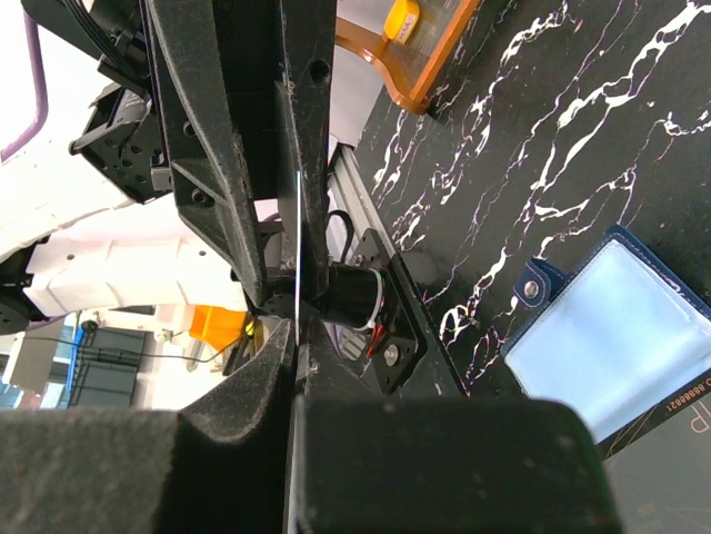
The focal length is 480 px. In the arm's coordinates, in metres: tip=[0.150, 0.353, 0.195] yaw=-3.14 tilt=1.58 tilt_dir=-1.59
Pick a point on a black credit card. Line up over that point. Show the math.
Black credit card: at (701, 456)
Spot straight below the gripper: (669, 414)
Offset right in the image: about 0.004 m
Offset up in the image: about -0.019 m
Image right, in the arm's axes = (cos(yaw), sin(yaw)) = (cos(-3.14), sin(-3.14)) = (-1.000, -0.002)
Image up, in the arm's axes = (-sin(yaw), cos(yaw)) = (0.002, -1.000)
Move = offset right * image right + offset up * image up = 0.004 * (-1.000, -0.002) + (-0.019) * (0.002, -1.000) = (-0.004, 0.019) m
New position = tip + move = (0.150, 0.353) + (-0.004, 0.019) = (0.146, 0.372) m
Length of the move = sqrt((-0.004)^2 + 0.019^2) = 0.019 m
Lined up to begin with (within 0.02 m)? 0.019 < 0.02, so yes
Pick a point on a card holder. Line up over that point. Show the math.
Card holder: at (622, 336)
Spot straight below the gripper: (669, 414)
Offset right in the image: about 0.000 m
Offset up in the image: about 0.038 m
Image right, in the arm's axes = (cos(yaw), sin(yaw)) = (cos(-3.14), sin(-3.14)) = (-1.000, -0.002)
Image up, in the arm's axes = (-sin(yaw), cos(yaw)) = (0.002, -1.000)
Move = offset right * image right + offset up * image up = 0.000 * (-1.000, -0.002) + 0.038 * (0.002, -1.000) = (0.000, -0.038) m
New position = tip + move = (0.150, 0.353) + (0.000, -0.038) = (0.150, 0.315) m
Length of the move = sqrt(0.000^2 + (-0.038)^2) = 0.038 m
Lined up to begin with (within 0.02 m)? 0.038 >= 0.02, so no
